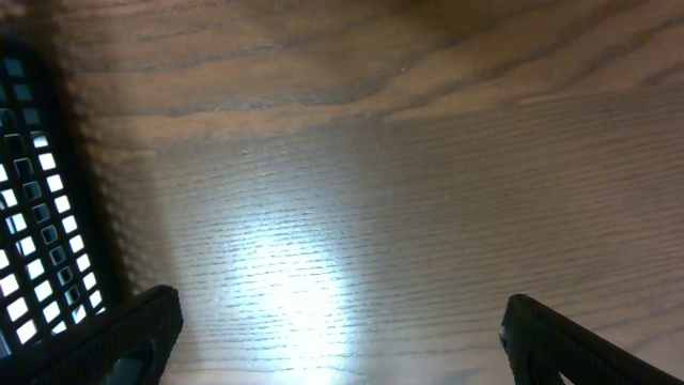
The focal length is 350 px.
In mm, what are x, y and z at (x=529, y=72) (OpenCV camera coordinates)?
(105, -66, 190)

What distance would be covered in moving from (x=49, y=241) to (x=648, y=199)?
0.341m

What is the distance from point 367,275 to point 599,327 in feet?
0.533

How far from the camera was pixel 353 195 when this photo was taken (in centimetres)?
21.3

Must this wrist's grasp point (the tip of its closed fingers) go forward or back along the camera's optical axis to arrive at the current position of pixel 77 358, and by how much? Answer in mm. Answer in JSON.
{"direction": "back", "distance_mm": 32}

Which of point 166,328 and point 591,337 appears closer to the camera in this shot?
point 591,337

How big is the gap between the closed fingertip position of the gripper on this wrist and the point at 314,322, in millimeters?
155

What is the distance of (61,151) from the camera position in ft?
0.648

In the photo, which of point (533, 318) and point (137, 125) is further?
point (137, 125)

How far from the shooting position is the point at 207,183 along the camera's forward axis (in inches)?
8.40

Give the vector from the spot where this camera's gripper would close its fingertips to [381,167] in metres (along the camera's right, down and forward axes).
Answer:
(0.025, -0.049, 0.113)

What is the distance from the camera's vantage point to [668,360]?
0.238 meters

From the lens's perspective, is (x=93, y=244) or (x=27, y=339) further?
(x=93, y=244)

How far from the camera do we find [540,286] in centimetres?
22.6

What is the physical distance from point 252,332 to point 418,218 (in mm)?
139

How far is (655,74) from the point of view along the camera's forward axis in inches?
7.43

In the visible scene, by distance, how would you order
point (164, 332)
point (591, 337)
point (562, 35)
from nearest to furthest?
point (591, 337)
point (164, 332)
point (562, 35)

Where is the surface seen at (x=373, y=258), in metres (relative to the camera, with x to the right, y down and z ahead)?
(0.022, 0.043, 0.224)

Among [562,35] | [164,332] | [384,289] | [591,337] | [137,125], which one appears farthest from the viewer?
[384,289]

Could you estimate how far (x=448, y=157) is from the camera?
20.5 centimetres

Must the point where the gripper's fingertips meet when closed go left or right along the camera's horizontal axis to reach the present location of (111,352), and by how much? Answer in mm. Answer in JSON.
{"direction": "left", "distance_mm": 46}

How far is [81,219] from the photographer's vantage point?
20.5cm

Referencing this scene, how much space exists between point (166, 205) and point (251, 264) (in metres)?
0.066

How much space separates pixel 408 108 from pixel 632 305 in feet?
0.654

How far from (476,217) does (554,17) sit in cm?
11.7

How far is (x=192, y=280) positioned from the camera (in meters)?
0.232

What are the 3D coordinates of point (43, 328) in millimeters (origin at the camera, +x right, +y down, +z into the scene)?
(-145, 67, 168)
